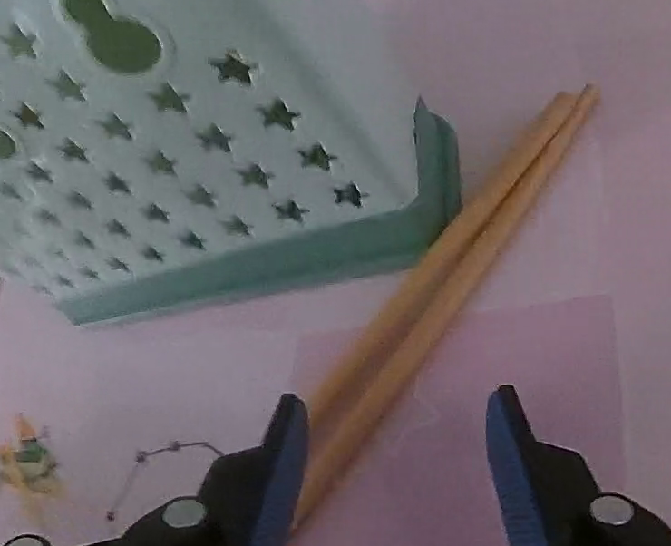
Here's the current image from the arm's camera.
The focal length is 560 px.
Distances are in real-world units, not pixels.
Input: Give an estimate of the distance between pixel (x=312, y=290) and pixel (x=602, y=12). Answer in a sentence.
Output: I get 14.2 cm.
Input: Work out how much farther pixel (x=312, y=290) lies from the camera than pixel (x=351, y=362) does. Tell me briefly.
Output: by 2.9 cm
Input: Depth reading at pixel (x=423, y=432)? Answer in a sentence.
Output: It's about 13.6 cm away.
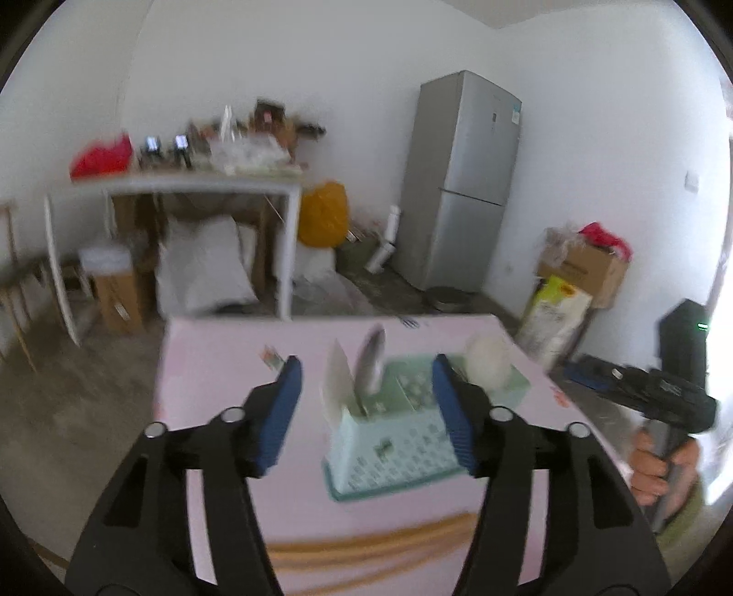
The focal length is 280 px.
Input: Give an estimate of the distance between pixel (x=286, y=266) and the pale flat spoon located at (x=338, y=379). Answer in a sentence.
Output: I get 80.1 cm.
Input: Work out how much farther pixel (x=429, y=309) lies from the camera than the mint basket located at (x=394, y=440) does. Tell me briefly.
Output: by 136.0 cm
Input: Depth reading at the white spoon located at (x=485, y=362)? Answer in a sentence.
Output: It's about 22.8 cm away.
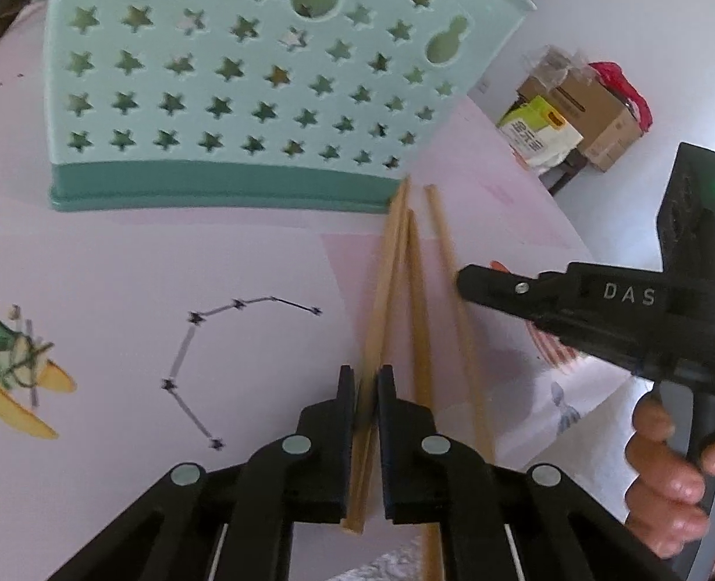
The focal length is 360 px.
Input: Give an estimate of the distance between the pink table located at (x=73, y=244) and pixel (x=133, y=200). Answer in a sentence.
Output: I get 3.3 cm.
Input: Depth reading at the loose chopstick located at (x=419, y=338)? Answer in a sentence.
Output: It's about 15.6 cm away.
